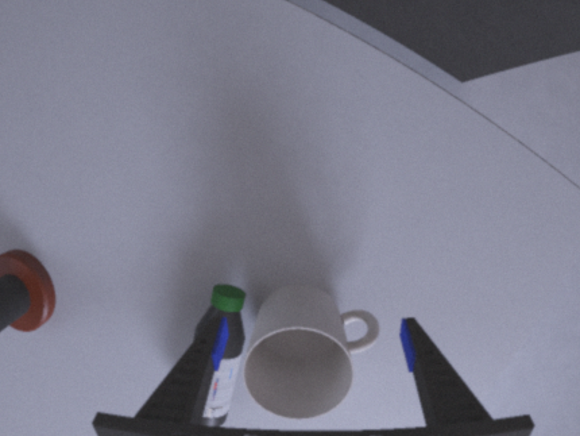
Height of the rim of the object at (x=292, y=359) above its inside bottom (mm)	93 mm
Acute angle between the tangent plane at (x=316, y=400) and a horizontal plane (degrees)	89°
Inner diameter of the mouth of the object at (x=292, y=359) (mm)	83 mm
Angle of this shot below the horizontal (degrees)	79°
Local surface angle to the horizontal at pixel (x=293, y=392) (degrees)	89°
